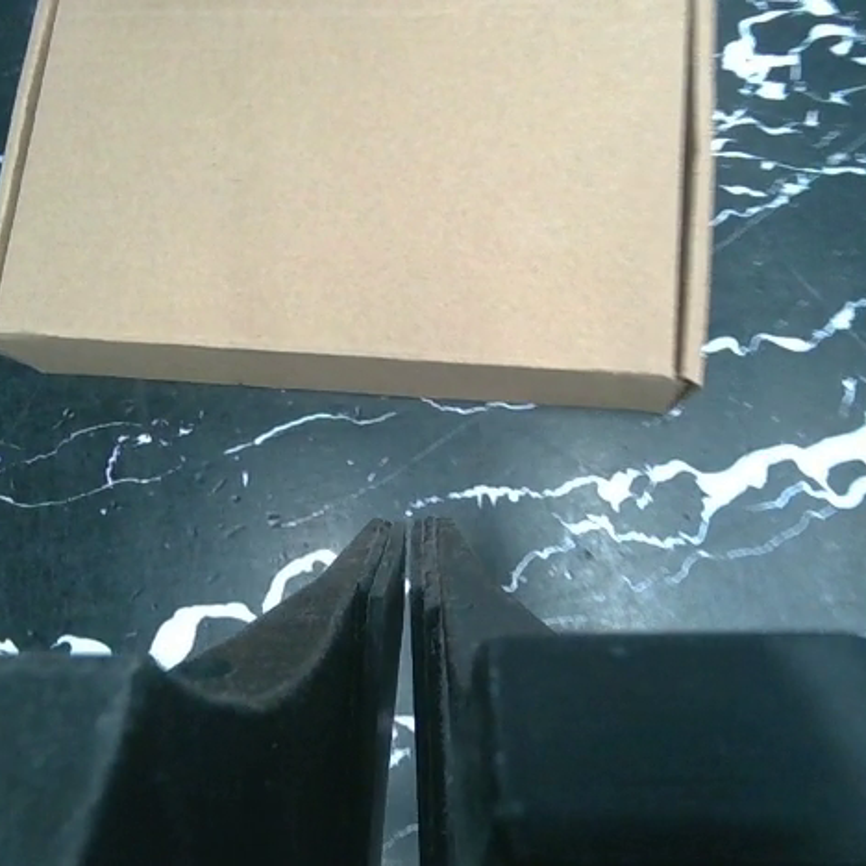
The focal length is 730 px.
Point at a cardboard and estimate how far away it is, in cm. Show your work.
Position in the image: (435, 198)
Opposite edges: (4, 165), (710, 207)
Span in the image = sqrt((710 - 4)^2 + (207 - 165)^2) = 707 px
Actual span: about 20.1 cm
Depth = focal length * actual span / span in the image = 730 * 20.1 / 707 = 20.8 cm
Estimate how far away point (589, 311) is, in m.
0.188
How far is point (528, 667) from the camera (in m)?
0.039
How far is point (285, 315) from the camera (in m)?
0.197
